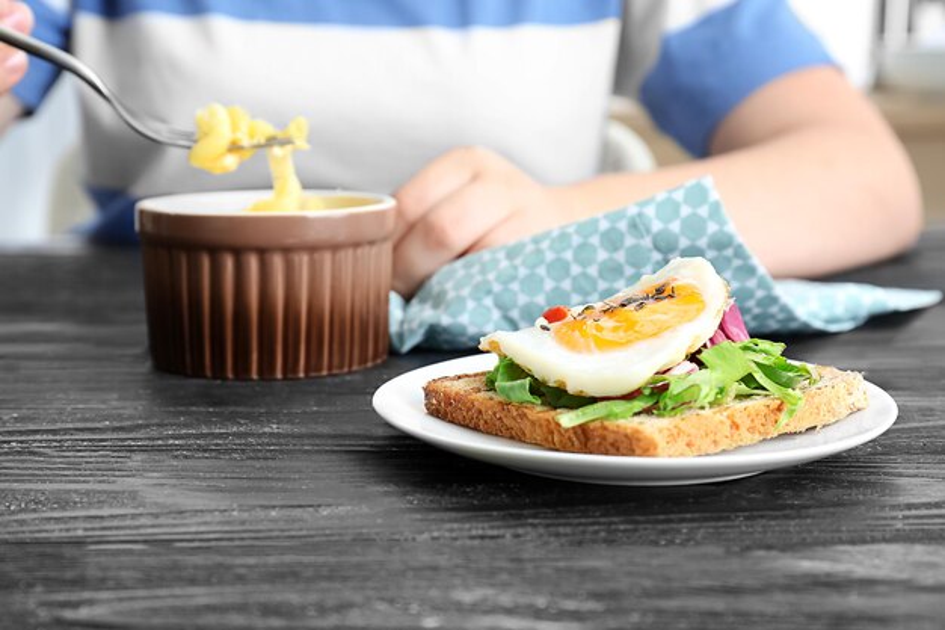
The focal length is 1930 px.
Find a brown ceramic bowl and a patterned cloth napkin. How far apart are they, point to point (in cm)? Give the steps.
Brown ceramic bowl: pixel (266, 284), depth ≈ 77.5 cm
Patterned cloth napkin: pixel (622, 265), depth ≈ 82.9 cm
Offset across the image ≈ 14.7 cm
Depth offset = 82.9 - 77.5 = 5.4 cm
Total distance = √(offset across the image² + depth offset²) = √(14.7² + 5.4²) = 15.7 cm
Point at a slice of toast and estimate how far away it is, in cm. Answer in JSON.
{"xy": [646, 429], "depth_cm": 59.5}
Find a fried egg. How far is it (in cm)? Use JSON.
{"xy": [622, 331], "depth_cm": 64.2}
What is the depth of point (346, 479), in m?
0.616
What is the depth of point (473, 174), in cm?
92.4
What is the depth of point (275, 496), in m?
0.600
